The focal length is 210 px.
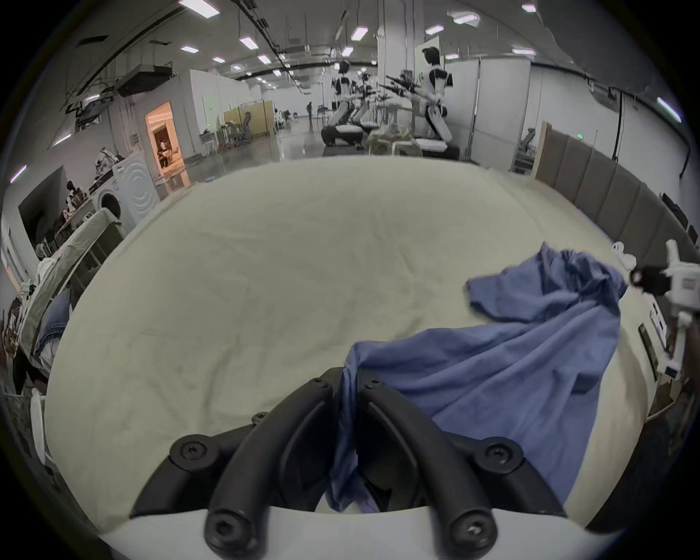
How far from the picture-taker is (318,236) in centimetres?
32.8

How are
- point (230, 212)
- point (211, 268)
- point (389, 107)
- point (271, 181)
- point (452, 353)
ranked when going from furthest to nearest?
point (389, 107) → point (271, 181) → point (230, 212) → point (211, 268) → point (452, 353)

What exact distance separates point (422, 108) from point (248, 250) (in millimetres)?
2632

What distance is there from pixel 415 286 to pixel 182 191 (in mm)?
1006

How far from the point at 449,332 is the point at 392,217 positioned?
264 millimetres

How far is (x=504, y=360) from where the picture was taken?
142 mm

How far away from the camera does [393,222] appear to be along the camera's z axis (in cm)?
35.4

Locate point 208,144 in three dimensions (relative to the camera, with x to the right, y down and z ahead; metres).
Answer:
(-4.281, -4.113, 4.368)

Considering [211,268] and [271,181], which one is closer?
[211,268]

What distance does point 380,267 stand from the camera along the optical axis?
27.4 cm

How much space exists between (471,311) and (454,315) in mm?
25

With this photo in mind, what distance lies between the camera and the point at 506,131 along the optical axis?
66.40 inches

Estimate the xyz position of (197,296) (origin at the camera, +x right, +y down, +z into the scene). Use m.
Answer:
(-0.218, 0.022, 0.243)

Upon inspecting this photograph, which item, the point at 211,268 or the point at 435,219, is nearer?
the point at 211,268

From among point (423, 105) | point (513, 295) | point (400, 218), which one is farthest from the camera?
point (423, 105)

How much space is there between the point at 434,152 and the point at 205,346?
8.366 feet

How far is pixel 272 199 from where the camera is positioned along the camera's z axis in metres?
0.451

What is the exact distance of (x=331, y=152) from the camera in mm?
2926

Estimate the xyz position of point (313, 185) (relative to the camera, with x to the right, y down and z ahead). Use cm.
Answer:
(-9.6, -24.8, 49.8)

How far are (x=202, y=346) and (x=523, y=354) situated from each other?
33.8 centimetres

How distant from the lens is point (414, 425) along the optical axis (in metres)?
0.063

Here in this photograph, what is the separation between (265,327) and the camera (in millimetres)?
212

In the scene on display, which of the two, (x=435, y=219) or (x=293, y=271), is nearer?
(x=293, y=271)
